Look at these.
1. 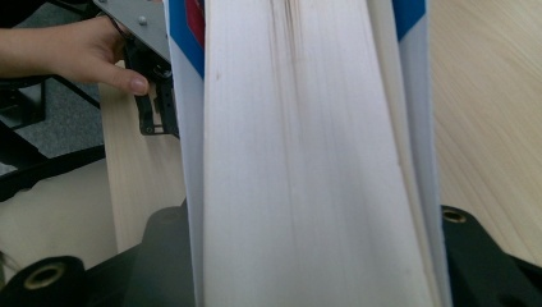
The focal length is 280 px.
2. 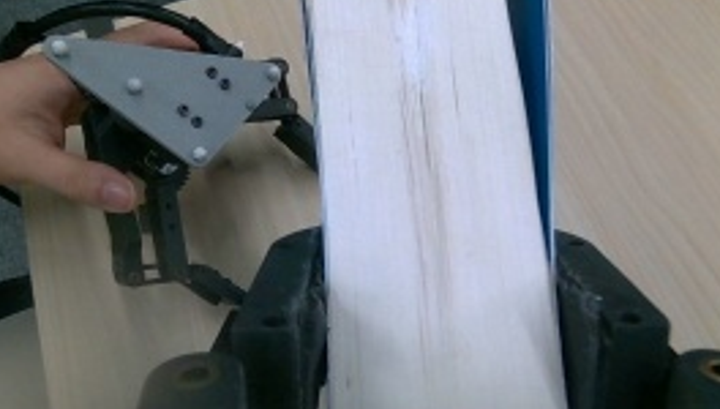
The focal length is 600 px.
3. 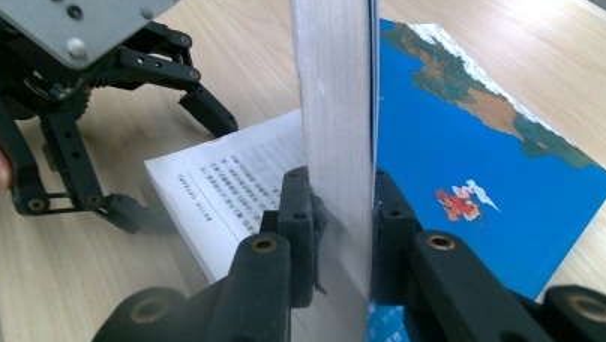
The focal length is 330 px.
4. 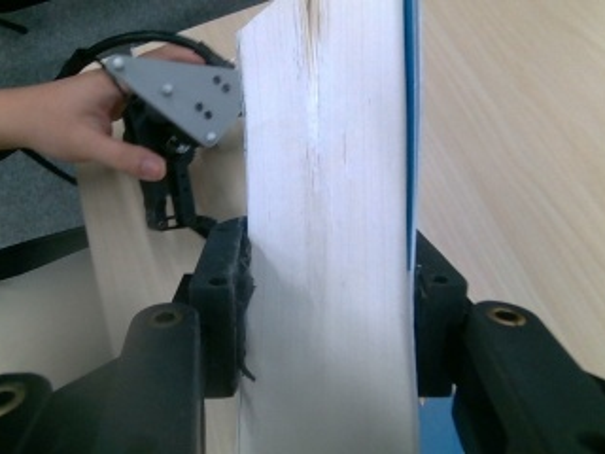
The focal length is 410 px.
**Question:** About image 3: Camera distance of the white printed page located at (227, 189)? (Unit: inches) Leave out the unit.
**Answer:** 7.1

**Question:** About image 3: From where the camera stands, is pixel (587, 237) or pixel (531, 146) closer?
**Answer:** pixel (587, 237)

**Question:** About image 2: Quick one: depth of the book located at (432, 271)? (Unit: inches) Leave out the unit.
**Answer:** 3.5

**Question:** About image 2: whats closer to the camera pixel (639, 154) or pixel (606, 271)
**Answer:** pixel (606, 271)

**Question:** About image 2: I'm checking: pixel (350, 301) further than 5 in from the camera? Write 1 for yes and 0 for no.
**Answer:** 0

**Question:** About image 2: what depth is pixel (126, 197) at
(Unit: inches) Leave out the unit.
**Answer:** 10.5

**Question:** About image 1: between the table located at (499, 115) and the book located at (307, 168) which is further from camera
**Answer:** table

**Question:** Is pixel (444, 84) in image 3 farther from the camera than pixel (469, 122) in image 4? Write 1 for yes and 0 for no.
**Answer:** 0

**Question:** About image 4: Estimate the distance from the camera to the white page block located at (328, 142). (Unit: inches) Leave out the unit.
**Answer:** 3.2

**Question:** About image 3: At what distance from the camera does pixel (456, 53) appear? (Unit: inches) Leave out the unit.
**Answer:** 12.1

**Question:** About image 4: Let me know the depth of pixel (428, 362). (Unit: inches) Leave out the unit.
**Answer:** 3.2

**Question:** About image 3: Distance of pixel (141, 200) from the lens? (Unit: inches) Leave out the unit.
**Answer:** 8.5

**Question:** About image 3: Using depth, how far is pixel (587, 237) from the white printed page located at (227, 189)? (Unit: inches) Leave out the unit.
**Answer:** 9.4

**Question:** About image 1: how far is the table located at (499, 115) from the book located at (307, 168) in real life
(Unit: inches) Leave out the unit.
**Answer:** 13.7

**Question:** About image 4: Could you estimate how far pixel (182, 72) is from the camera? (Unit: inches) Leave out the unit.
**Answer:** 8.9

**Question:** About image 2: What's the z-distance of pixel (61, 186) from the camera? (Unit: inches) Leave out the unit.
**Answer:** 10.5

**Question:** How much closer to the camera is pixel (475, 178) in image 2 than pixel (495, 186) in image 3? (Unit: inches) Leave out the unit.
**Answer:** 5.4

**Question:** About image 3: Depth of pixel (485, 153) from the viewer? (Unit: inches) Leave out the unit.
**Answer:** 9.6

